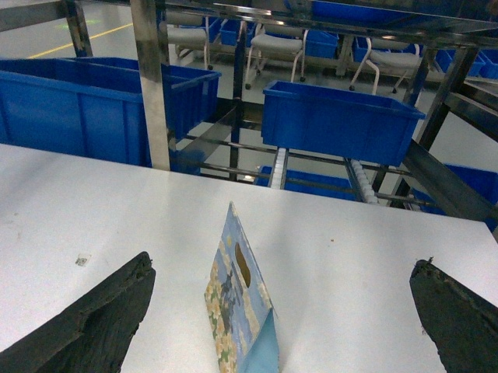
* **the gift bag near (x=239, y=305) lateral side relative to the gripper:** left
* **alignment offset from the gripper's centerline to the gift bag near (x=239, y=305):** left by 1 inch and down by 7 inches
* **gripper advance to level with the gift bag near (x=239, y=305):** 5 inches
